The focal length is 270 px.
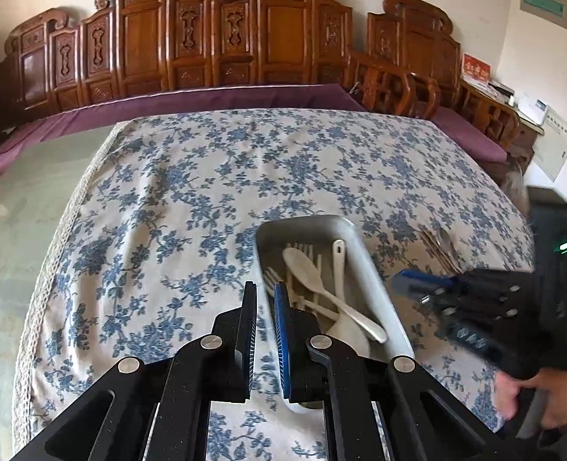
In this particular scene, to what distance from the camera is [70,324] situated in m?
0.23

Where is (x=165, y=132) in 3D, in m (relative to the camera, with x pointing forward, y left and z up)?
(0.532, 0.262, 0.221)

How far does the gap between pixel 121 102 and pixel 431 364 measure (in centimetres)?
141.0

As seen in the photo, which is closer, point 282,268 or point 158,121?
point 282,268

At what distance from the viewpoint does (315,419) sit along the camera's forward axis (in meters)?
0.21

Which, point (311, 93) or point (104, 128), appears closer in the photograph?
point (104, 128)

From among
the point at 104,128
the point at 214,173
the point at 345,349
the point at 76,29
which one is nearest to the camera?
the point at 345,349

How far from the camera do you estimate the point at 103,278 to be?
0.946 feet

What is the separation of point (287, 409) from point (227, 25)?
1392mm

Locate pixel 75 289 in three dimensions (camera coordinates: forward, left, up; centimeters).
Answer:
(26.2, 26.4, -7.8)

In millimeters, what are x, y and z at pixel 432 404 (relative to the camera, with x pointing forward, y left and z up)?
(53, -41, -47)

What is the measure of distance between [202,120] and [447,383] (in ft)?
2.30

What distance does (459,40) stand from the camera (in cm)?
113.1

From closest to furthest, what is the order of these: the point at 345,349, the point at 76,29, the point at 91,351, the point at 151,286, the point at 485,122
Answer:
the point at 345,349, the point at 91,351, the point at 151,286, the point at 76,29, the point at 485,122

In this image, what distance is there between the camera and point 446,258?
1.195 ft

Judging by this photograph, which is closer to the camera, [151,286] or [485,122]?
[151,286]

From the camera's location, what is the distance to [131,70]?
0.99 metres

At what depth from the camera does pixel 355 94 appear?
113.5 cm

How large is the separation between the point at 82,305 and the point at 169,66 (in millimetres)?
1208

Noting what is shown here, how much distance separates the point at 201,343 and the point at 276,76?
52.86 inches

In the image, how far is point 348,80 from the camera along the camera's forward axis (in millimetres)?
1186

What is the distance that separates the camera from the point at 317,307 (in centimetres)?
28.7

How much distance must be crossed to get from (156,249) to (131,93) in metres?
1.16
